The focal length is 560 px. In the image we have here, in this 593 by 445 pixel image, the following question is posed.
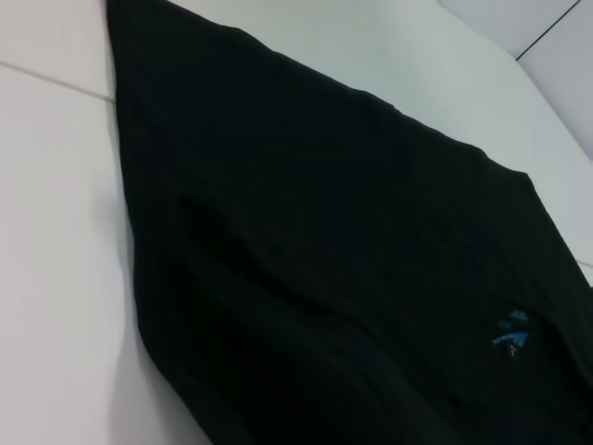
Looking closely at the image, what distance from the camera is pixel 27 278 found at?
218mm

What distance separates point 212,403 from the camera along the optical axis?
231 millimetres

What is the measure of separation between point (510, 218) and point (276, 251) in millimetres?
338

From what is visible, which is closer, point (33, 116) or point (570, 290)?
point (33, 116)

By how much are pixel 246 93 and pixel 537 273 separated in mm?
309

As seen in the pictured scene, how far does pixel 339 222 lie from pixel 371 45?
13.46 inches

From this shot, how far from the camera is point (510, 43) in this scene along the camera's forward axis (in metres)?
1.078

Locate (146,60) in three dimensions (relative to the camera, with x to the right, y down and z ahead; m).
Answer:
(-0.087, -0.101, 0.345)

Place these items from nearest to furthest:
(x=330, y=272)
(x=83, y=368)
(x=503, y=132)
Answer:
(x=83, y=368) < (x=330, y=272) < (x=503, y=132)

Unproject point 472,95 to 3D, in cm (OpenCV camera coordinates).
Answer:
(24.5, -17.7, 76.7)

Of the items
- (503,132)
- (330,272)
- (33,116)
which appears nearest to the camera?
(33,116)

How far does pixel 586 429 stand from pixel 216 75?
1.162 feet

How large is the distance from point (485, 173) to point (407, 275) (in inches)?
10.10

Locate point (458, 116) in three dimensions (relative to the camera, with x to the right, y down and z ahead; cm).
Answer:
(20.0, -13.1, 67.5)

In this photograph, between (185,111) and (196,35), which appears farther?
(196,35)

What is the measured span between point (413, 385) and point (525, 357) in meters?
0.141

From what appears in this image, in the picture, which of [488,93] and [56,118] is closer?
[56,118]

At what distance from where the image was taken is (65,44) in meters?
0.316

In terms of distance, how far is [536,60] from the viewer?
1.085 metres

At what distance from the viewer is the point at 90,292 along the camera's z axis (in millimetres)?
231

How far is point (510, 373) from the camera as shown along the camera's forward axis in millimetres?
381

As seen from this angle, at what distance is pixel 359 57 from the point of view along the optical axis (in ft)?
1.942

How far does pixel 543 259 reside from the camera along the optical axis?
1.777ft
